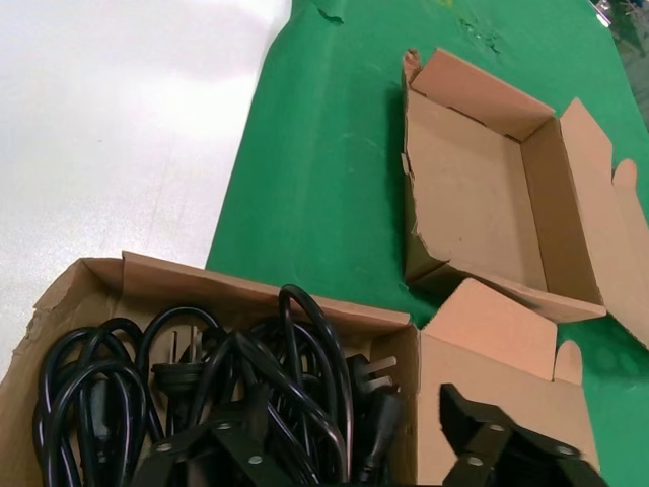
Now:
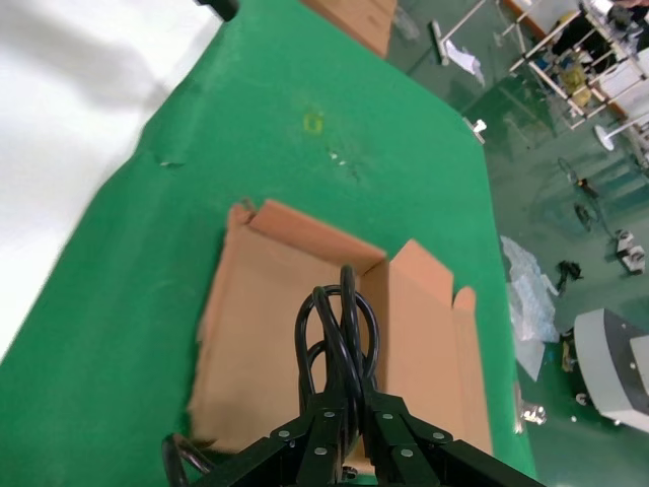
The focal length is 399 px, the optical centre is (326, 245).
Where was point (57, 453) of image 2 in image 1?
[296, 274]
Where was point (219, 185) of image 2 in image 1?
[374, 48]
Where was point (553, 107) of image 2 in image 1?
[641, 20]
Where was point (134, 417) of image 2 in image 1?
[352, 251]
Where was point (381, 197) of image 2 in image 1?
[522, 71]
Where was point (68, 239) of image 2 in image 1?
[256, 89]
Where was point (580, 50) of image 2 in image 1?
out of view
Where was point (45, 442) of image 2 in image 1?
[284, 264]
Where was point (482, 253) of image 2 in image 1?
[630, 132]
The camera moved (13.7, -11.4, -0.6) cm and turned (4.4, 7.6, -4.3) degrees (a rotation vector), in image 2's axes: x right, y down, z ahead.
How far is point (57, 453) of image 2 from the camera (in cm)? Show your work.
Same point in image 1: (296, 274)
Lens distortion: small
With the camera's turn undone = (296, 274) rotated by (-4.4, -7.6, 4.3) degrees = (238, 301)
Shift in x = 238 - 57 = 181 px
Pixels from centre = 238 - 326 = -88 px
Depth = (focal length * move right - pixels from centre * move ahead) / shift = (399 * 13.7 - (-88) * (-0.6)) / 181 = (5466.3 - 52.8) / 181 = 5413.5 / 181 = 29.9 cm
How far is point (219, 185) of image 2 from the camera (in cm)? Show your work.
Same point in image 1: (374, 48)
Lens distortion: small
With the camera's turn undone = (374, 48) rotated by (-4.4, -7.6, 4.3) degrees = (333, 88)
Shift in x = 333 - 219 = 114 px
Pixels from centre = 333 - 326 = 7 px
Depth = (focal length * move right - pixels from centre * move ahead) / shift = (399 * 13.7 - 7 * (-0.6)) / 114 = (5466.3 - (-4.2)) / 114 = 5470.5 / 114 = 48.0 cm
